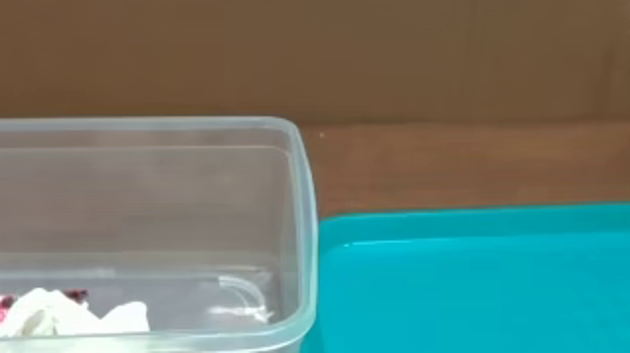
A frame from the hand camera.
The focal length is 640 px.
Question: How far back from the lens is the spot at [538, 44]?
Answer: Around 23.6 inches

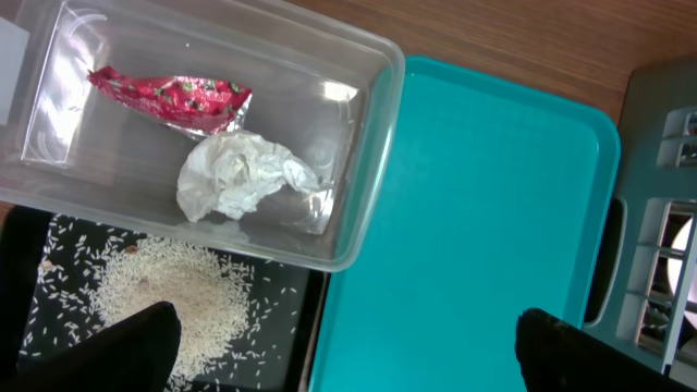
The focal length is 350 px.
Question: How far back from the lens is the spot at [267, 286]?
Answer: Around 14.3 inches

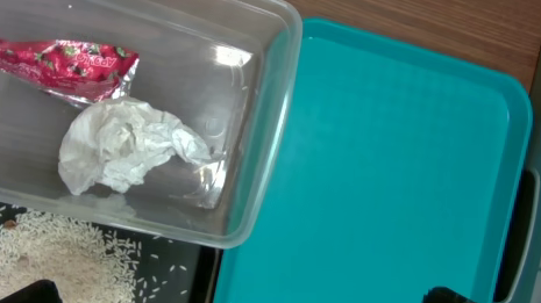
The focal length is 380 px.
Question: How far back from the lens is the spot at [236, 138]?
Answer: Around 14.6 inches

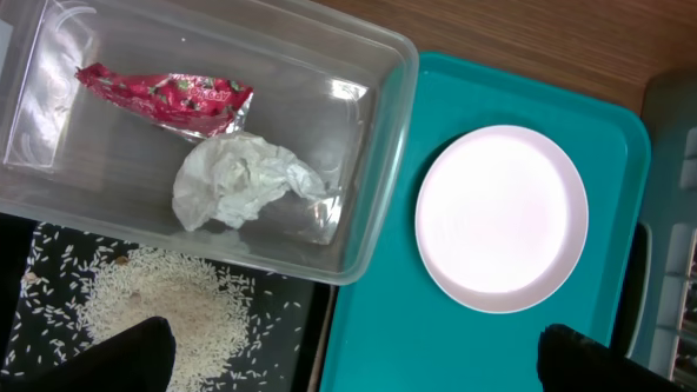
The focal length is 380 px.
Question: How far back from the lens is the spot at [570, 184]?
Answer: Around 15.3 inches

